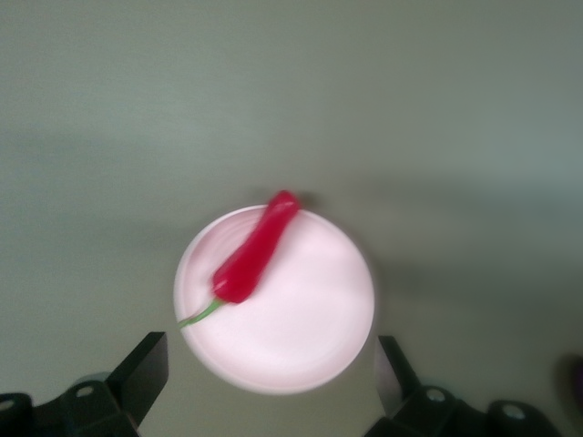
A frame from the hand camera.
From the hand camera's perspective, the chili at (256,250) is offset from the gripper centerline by 2.2 cm up.
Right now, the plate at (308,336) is 21.5 cm from the gripper tips.
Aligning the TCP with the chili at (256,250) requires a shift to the left.
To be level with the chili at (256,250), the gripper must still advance 16.1 cm.
